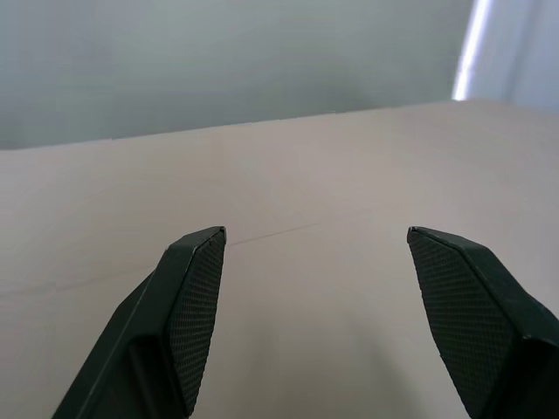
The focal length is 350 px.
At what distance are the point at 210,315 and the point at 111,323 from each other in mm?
28

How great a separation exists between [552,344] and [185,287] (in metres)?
0.065

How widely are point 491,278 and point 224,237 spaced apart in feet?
0.221

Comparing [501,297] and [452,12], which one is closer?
[501,297]

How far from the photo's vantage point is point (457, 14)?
833 millimetres

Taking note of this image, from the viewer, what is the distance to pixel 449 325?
77 mm

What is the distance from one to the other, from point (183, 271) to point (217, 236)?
0.023m

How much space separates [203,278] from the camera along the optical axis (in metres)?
0.079

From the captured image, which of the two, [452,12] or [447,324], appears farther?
[452,12]

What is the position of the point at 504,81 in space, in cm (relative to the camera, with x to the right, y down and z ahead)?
(55.3, -32.1, 83.6)

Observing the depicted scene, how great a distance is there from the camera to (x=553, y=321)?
5.9 cm

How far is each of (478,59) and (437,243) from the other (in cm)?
98.9

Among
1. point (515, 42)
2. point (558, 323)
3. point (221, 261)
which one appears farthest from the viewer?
point (515, 42)

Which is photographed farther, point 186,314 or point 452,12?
point 452,12

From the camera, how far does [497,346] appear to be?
0.204ft

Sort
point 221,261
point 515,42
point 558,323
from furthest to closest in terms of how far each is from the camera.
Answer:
1. point 515,42
2. point 221,261
3. point 558,323

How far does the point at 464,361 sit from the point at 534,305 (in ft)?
0.063

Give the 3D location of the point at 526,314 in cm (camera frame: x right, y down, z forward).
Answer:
(4.4, 1.8, 6.0)

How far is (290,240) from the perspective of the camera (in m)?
0.240

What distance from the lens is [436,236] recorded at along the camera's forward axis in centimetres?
8.7

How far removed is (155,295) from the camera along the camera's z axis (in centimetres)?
6.4

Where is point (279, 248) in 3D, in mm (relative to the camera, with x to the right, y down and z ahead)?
(-1, 25, 230)

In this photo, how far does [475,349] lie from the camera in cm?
6.8
